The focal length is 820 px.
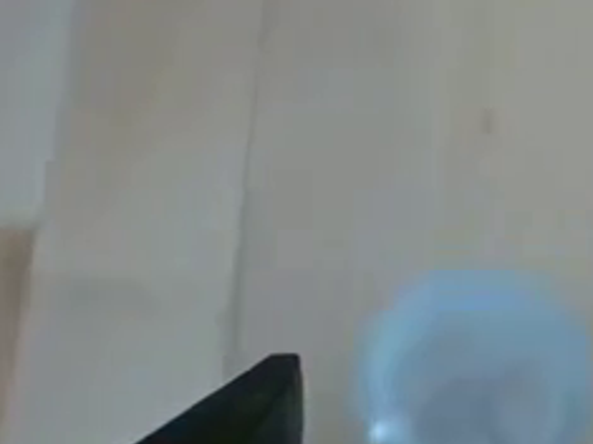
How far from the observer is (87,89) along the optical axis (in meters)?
0.190

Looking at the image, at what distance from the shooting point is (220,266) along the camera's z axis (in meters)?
0.173

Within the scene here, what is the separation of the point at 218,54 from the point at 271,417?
11.6 centimetres

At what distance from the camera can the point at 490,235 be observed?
6.47 inches

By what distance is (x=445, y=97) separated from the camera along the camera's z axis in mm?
174

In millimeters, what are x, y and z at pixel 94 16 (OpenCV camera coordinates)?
(-45, -47, 195)

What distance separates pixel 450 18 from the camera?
7.04 inches

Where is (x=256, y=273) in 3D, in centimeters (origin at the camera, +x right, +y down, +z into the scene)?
(-0.8, 1.1, 17.2)

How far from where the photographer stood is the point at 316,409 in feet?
0.530

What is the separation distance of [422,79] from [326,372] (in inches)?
2.59

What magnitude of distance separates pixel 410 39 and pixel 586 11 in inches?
1.54

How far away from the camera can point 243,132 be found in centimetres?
18.0

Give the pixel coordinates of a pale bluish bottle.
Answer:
[473, 392]

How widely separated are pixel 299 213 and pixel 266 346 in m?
0.029

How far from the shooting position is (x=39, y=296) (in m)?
0.179
